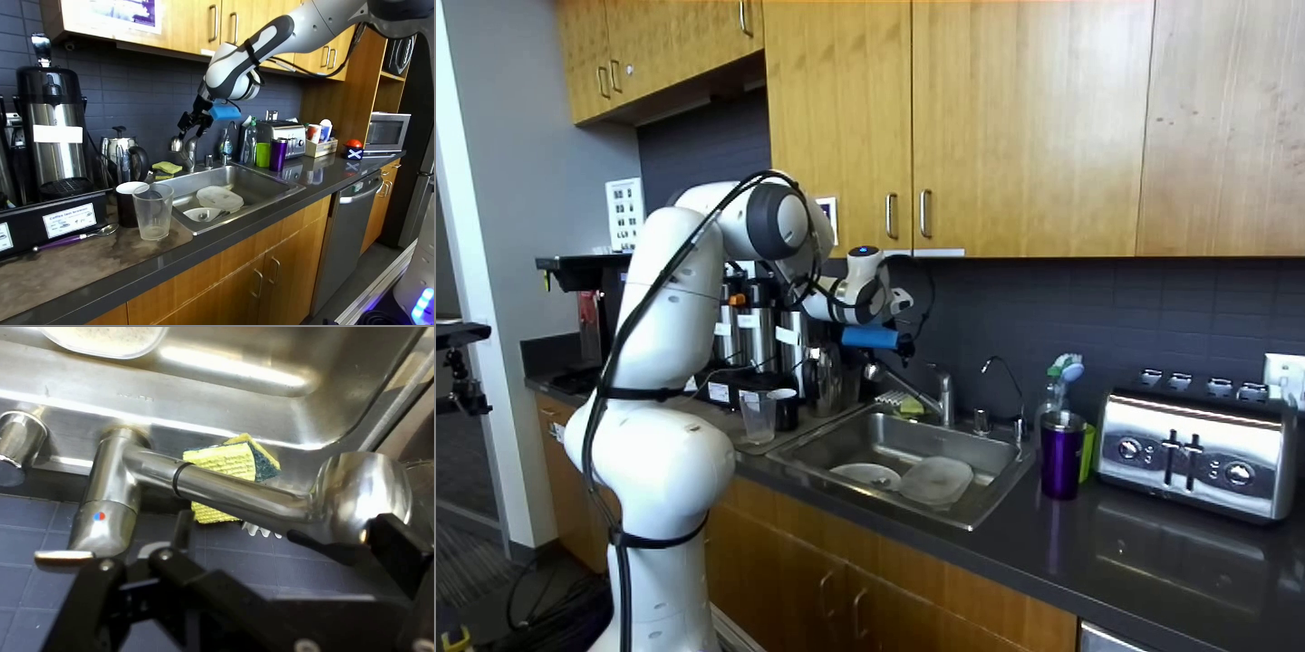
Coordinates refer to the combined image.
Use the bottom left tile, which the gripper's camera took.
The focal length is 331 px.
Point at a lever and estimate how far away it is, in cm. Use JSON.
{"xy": [63, 555], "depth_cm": 16.7}
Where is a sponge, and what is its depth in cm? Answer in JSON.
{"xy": [225, 458], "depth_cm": 33.3}
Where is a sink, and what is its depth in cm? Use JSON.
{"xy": [94, 385], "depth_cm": 35.5}
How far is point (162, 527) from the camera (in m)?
0.449
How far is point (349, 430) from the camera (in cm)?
35.8
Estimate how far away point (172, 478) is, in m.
0.269
